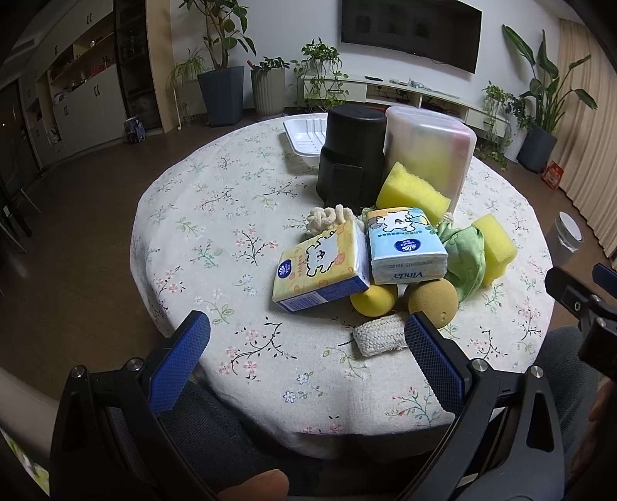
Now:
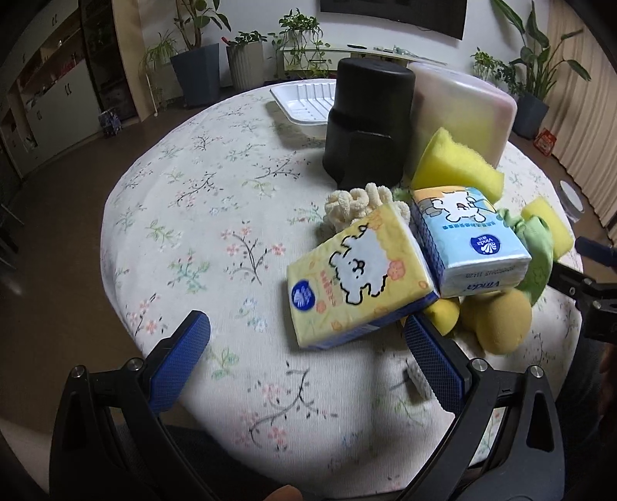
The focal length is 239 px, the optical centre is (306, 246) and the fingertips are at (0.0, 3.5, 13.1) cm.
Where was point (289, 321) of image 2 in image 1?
[272, 291]
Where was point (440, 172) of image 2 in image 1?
[393, 197]
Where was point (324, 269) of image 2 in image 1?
[302, 254]
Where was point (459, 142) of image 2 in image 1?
[413, 173]
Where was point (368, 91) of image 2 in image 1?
[347, 133]
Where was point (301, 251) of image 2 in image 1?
[288, 247]
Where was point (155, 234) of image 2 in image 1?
[183, 227]
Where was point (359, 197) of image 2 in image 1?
[330, 214]
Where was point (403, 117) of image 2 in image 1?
[375, 153]
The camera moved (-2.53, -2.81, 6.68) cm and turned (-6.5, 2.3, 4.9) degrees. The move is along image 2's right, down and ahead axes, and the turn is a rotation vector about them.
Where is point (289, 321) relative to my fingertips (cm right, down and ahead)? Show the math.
Same point in image 1: (272, 291)
Lens distortion: small
With the camera's turn undone = (272, 291) rotated by (6.5, -2.3, -4.9) degrees = (266, 267)
Parallax in y = 267 − 321 = -54 px
Pixels from centre = 267 − 246 = 21 px
Depth = (focal length × move down − pixels from centre × move ahead) ÷ parallax = (239 × (-2.81) − 21 × 6.68) ÷ (-54) = (-671.59 − 140.28) ÷ (-54) = -811.87 ÷ (-54) = 15.0 cm
Right of the camera ≈ -1.1 cm
Down from the camera ≈ 4.9 cm
Offset = (right, down, depth) − fingertips = (-1.1, 4.9, 15.0) − (0.0, 3.5, 13.1) = (-1.1, 1.4, 1.9) cm
Between the fingers? no
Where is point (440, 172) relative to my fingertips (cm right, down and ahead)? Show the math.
Same point in image 1: (393, 197)
Lens distortion: too large to triangulate
Depth ≈ 13.6 cm
Right of the camera ≈ 9.0 cm
Down from the camera ≈ -5.0 cm
Offset = (right, down, depth) − fingertips = (9.0, -5.0, 13.6) − (0.0, 3.5, 13.1) = (9.0, -8.5, 0.5) cm
Between the fingers? no
